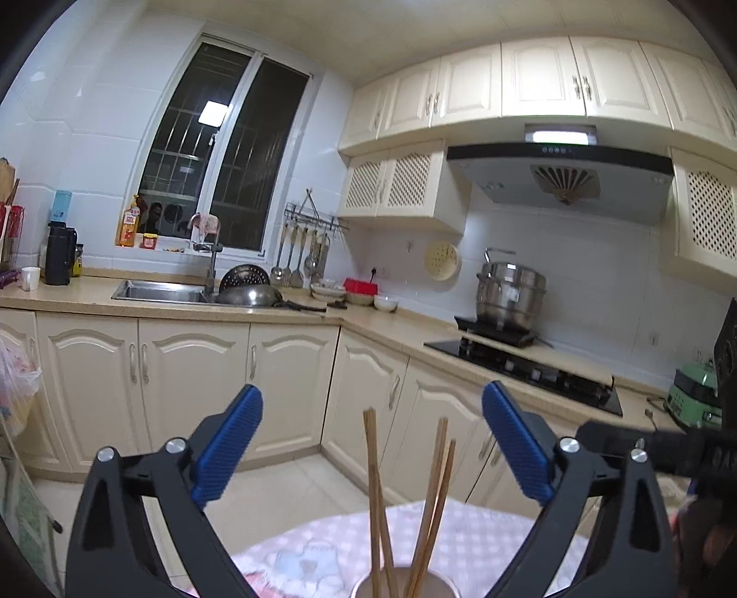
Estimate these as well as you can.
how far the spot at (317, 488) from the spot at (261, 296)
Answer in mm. about 918 millimetres
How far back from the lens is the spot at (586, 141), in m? about 0.681 metres
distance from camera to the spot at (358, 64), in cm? about 134.3 centimetres
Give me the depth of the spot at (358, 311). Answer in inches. about 60.5 inches
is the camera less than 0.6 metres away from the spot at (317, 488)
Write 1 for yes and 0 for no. 0
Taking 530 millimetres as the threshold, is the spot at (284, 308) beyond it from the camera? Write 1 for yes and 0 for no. 1
